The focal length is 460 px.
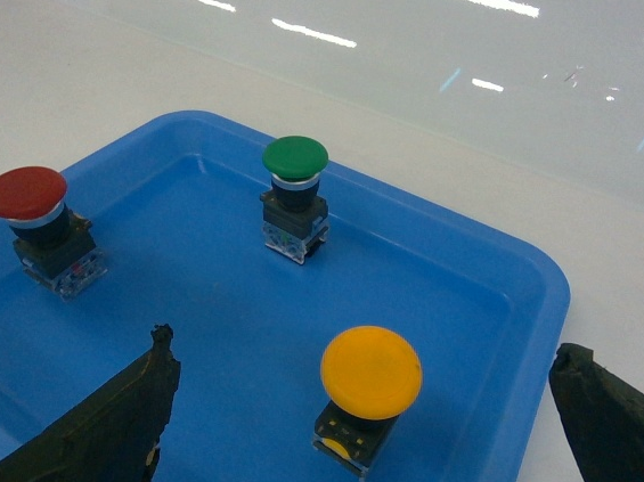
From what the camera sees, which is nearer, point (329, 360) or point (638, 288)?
point (329, 360)

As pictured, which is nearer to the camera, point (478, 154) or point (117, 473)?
point (117, 473)

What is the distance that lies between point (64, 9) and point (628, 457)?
74.6 cm

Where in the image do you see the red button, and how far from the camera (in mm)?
(25, 194), 233 mm

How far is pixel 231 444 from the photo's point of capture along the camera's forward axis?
8.54 inches

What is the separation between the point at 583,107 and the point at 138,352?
388 mm

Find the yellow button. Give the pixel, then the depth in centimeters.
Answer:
(371, 372), 16.7 centimeters

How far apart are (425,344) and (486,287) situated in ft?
0.206

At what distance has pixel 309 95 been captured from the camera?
483 mm

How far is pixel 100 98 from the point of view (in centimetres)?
45.5

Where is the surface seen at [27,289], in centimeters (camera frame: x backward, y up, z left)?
(-27.8, -3.0, 18.1)

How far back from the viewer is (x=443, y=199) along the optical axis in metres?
0.365

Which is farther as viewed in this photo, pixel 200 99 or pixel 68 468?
pixel 200 99

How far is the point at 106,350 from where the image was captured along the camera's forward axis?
0.251 m

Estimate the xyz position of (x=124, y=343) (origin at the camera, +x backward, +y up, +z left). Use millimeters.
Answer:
(-255, -58, 111)

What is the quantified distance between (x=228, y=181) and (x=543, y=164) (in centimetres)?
27.6

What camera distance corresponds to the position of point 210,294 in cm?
28.2

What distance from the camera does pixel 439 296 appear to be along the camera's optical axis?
28.9 centimetres

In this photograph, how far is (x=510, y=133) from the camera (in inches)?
16.38

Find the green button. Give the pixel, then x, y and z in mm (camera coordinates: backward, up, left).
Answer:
[294, 160], at (-258, 45, 15)
